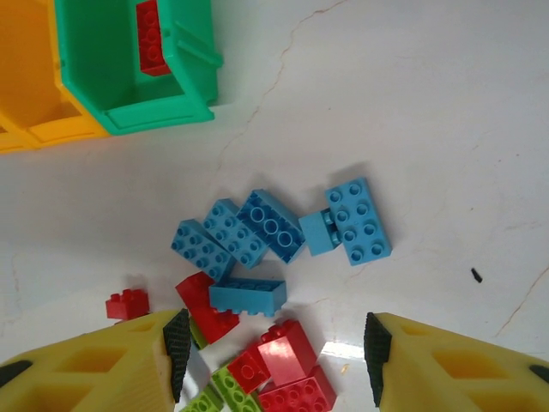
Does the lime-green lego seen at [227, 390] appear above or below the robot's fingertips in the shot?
below
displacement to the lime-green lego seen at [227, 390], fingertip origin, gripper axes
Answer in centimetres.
4.8 centimeters left, 24.3 centimeters down, 14.7 centimeters forward
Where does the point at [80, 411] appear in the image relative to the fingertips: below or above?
below
